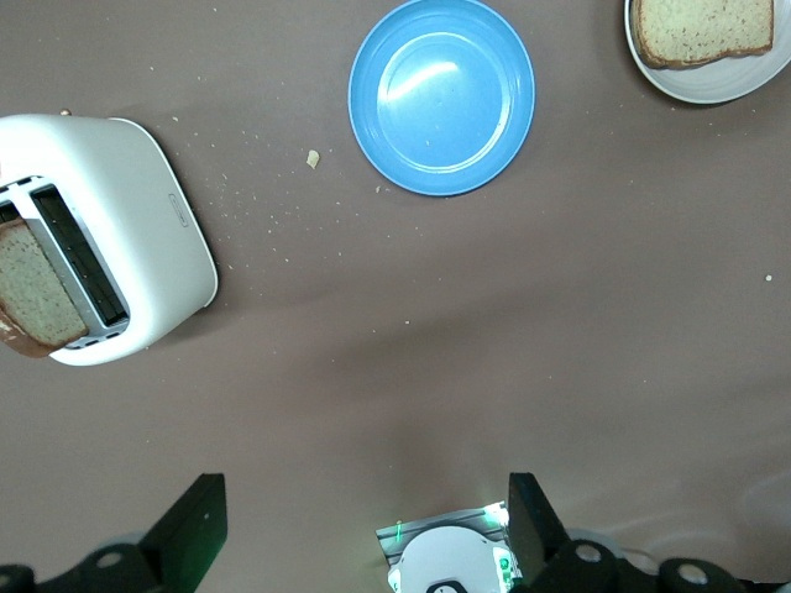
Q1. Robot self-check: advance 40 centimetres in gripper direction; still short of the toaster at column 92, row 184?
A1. no

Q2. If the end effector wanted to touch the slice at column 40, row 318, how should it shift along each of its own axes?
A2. left by 28.6 centimetres, up by 2.9 centimetres, forward by 22.8 centimetres

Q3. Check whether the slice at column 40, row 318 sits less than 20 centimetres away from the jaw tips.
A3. no

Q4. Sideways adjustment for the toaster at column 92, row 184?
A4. left by 25.2 centimetres

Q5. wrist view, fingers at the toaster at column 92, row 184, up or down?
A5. up

